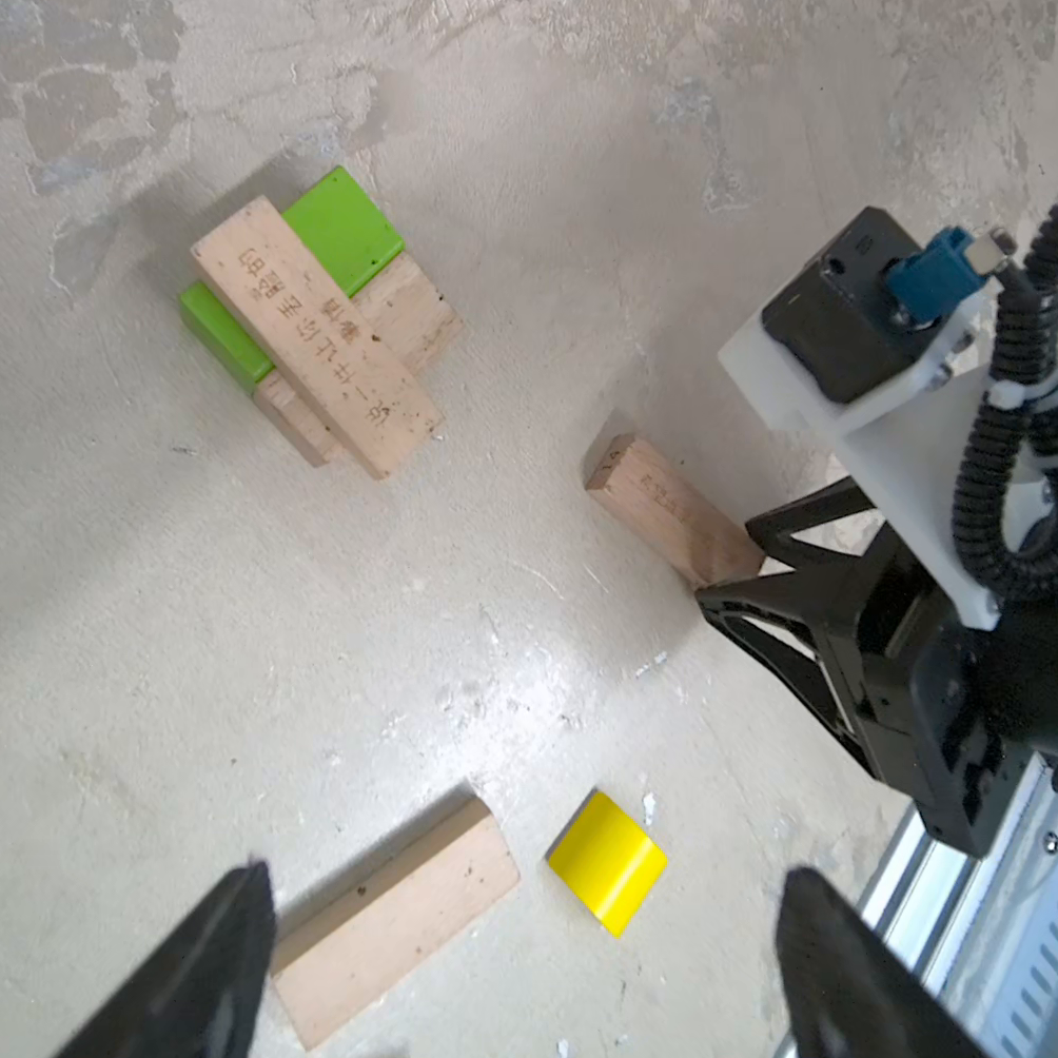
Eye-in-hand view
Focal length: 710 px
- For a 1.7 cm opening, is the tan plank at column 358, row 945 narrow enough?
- No.
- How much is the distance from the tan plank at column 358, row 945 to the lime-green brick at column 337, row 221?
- Approx. 20.2 cm.
